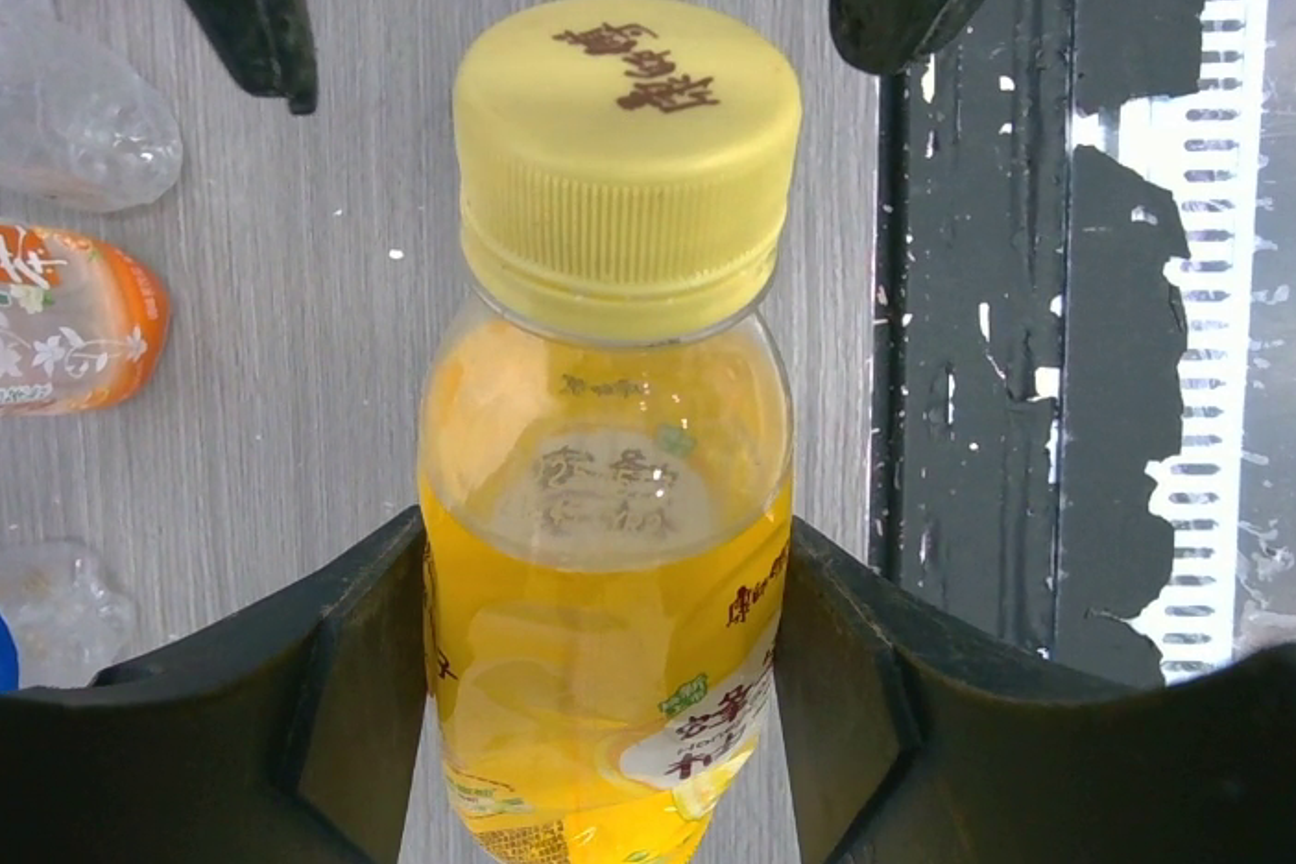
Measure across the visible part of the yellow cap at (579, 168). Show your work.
True size ≈ 2.7 cm
Opposite edges: (460, 168), (791, 168)
Size in pixels = 791 - 460 = 331 px
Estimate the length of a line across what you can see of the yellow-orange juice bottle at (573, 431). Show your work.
True size ≈ 4.6 cm
Opposite edges: (422, 428), (791, 437)
Size in pixels = √((791 - 422)² + (437 - 428)²) = 369 px
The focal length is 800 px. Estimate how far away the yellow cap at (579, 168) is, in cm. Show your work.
Depth = focal length · true size / size in pixels = 800 · 2.7 / 331 = 6.5 cm
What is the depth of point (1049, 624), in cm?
31.0
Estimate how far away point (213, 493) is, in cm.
33.6
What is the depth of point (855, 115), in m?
0.304
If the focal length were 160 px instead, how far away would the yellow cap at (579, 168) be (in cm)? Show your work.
Depth = focal length · true size / size in pixels = 160 · 2.7 / 331 = 1.3 cm
